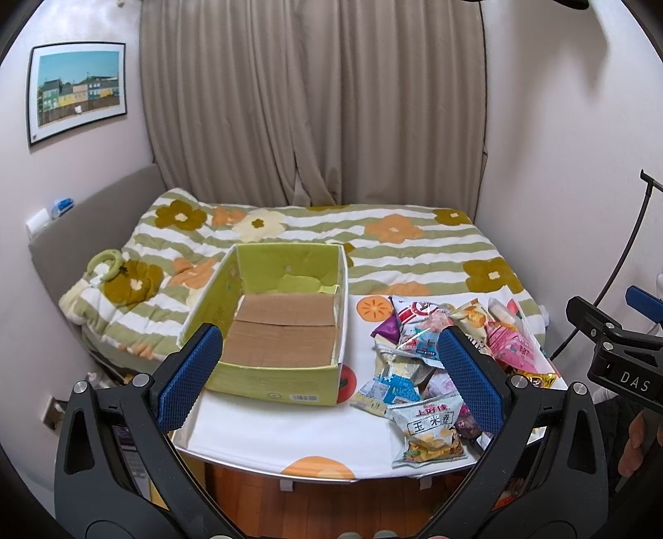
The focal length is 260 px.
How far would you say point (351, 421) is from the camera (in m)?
0.34

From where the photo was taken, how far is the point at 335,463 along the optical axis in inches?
10.99

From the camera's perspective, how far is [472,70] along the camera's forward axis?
41.46 inches

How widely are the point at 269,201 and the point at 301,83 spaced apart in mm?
794

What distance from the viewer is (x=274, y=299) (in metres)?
0.58

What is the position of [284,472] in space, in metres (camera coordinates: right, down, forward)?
(-0.067, 0.311, 0.262)

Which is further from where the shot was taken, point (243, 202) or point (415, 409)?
point (243, 202)

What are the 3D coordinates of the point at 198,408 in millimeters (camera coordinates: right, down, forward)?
(-233, 269, 344)

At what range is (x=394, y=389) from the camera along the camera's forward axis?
13.37 inches

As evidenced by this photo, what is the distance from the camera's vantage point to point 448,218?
4.443ft

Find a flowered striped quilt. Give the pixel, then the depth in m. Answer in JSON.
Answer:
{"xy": [373, 245], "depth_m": 1.149}

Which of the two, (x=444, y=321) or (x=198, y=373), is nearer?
(x=198, y=373)

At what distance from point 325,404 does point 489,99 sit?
1699mm

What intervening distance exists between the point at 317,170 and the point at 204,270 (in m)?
0.85

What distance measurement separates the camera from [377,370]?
0.42 m

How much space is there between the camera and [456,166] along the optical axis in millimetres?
1423

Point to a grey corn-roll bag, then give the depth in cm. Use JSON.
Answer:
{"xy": [431, 431], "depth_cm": 25.8}

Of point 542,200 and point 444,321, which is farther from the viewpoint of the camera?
point 542,200

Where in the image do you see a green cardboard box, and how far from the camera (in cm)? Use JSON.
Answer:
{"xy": [273, 381], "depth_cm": 32.4}

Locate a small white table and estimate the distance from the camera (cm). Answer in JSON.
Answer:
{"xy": [265, 427], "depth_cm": 33.2}

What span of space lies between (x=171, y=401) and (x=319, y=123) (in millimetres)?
1508
